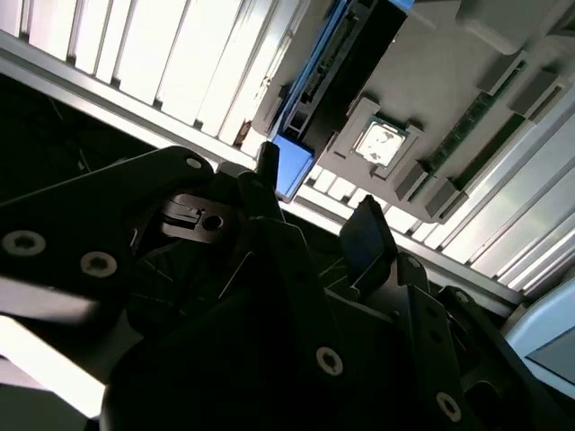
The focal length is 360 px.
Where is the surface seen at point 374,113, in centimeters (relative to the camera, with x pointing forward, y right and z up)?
(29.6, 7.3, 8.4)

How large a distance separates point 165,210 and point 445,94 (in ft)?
0.893

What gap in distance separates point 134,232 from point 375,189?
0.930ft

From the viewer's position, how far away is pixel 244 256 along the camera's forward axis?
3.85 inches

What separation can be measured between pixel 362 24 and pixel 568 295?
14.66 inches

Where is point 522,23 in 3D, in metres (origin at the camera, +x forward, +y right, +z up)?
(0.147, 0.099, 0.079)

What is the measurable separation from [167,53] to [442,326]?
0.299 m

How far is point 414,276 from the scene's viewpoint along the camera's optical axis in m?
0.117

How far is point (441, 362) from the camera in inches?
3.10

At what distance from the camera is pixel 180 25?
0.286 m

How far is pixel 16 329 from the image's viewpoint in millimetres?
61

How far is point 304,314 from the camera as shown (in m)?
0.071

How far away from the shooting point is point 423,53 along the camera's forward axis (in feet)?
0.912

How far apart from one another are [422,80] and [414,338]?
26.1 cm

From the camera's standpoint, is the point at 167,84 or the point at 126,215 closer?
the point at 126,215

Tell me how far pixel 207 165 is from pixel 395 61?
23.1 cm

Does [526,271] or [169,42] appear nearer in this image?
[169,42]

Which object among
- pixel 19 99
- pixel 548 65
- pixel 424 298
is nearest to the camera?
pixel 424 298

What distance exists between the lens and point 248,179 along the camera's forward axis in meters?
0.117

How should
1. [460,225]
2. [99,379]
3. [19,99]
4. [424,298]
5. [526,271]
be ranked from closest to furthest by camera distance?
[99,379]
[424,298]
[460,225]
[526,271]
[19,99]

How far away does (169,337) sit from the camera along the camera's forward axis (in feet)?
0.213

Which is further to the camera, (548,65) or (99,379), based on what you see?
(548,65)

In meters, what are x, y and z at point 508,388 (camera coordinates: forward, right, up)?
(0.091, 0.058, -0.045)
